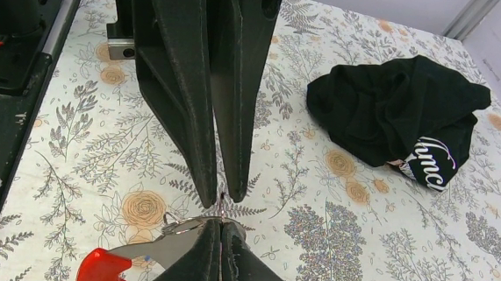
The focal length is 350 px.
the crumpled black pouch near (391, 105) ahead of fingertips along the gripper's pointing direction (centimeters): 24.2
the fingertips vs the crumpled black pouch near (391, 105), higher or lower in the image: lower
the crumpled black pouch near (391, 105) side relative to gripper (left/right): right
